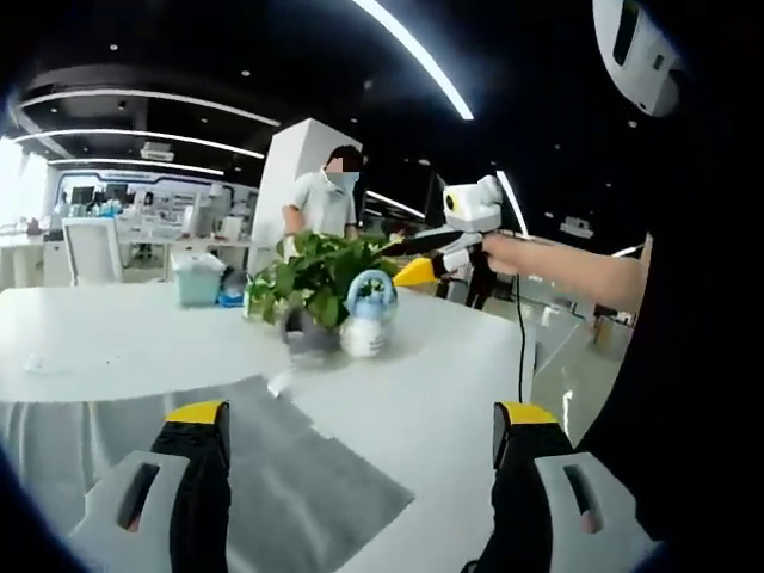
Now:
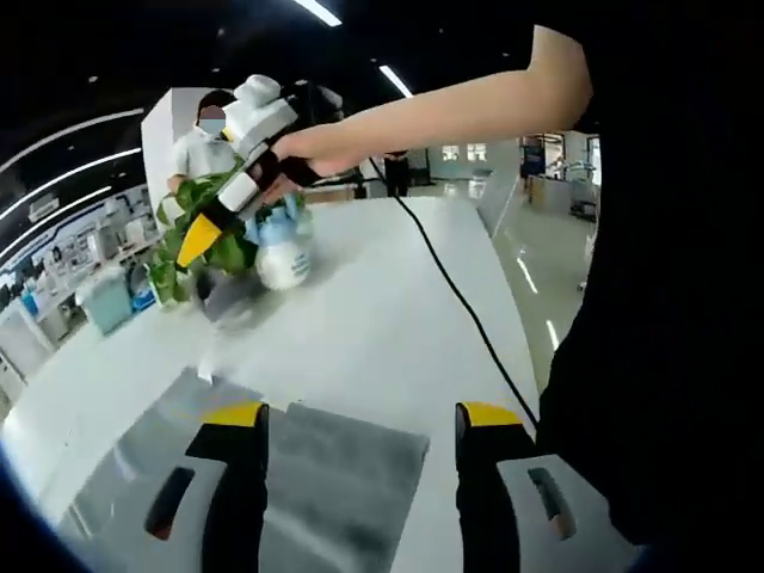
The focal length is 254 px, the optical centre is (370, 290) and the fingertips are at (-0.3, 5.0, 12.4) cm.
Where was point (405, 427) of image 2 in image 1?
[404, 483]
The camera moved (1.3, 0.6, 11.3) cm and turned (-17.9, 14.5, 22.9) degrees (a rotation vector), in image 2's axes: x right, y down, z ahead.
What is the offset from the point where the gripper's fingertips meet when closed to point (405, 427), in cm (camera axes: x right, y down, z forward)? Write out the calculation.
Match in image 1: (404, 483)
Lens distortion: too large to triangulate
Depth: about 20.8 cm
Right of the camera: about 3.2 cm
Down from the camera: about 12.7 cm
From the fingertips = (right, down, depth) - fingertips = (3.2, 12.7, 20.8) - (-0.3, 5.0, 12.4) = (3.5, 7.7, 8.4) cm
Between the fingers? no
